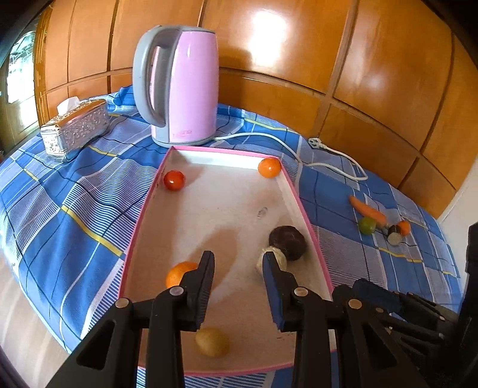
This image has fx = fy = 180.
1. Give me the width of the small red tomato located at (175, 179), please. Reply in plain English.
I'd put it at 3.0 cm.
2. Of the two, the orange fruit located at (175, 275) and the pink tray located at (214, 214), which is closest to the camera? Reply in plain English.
I'd say the orange fruit.
